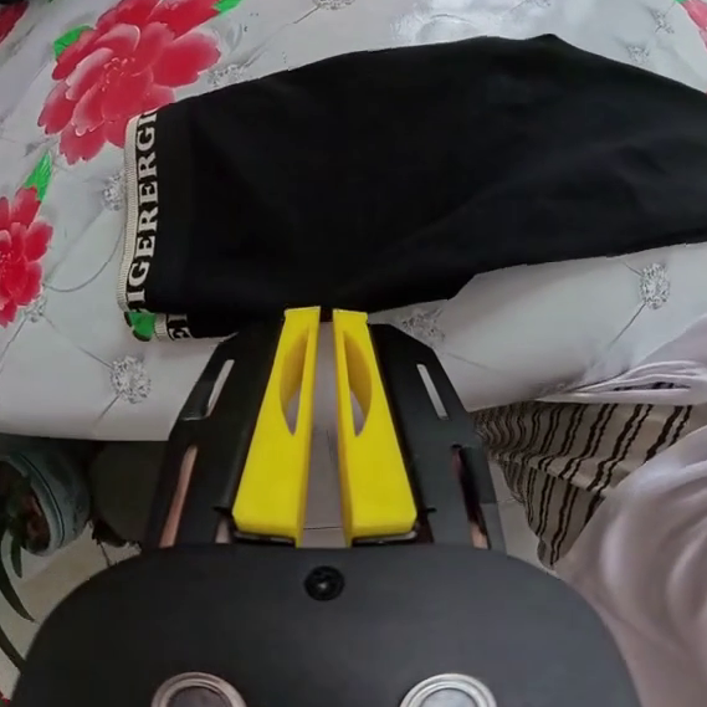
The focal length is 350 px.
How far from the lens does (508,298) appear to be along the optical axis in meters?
0.229

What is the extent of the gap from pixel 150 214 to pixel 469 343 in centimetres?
24.4

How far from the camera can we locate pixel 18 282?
0.234 m

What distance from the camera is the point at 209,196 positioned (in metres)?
0.212

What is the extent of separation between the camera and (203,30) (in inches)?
8.36

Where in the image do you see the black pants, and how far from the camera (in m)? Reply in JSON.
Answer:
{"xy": [477, 172], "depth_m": 0.216}

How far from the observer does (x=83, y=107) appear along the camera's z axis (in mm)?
220

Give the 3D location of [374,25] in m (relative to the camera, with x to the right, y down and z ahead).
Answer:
(0.023, -0.276, 0.213)

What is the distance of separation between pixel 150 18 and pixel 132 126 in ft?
0.560

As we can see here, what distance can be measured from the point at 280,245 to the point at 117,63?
0.909 ft

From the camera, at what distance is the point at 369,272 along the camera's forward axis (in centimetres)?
22.2

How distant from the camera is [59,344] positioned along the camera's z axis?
235 mm

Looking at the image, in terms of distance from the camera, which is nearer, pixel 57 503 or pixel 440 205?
pixel 440 205

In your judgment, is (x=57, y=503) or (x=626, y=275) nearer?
(x=626, y=275)

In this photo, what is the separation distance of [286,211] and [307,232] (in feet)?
0.067

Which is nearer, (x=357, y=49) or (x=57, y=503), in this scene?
(x=357, y=49)

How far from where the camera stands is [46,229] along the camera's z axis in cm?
23.2

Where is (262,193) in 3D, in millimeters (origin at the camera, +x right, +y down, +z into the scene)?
(-61, -107, 213)
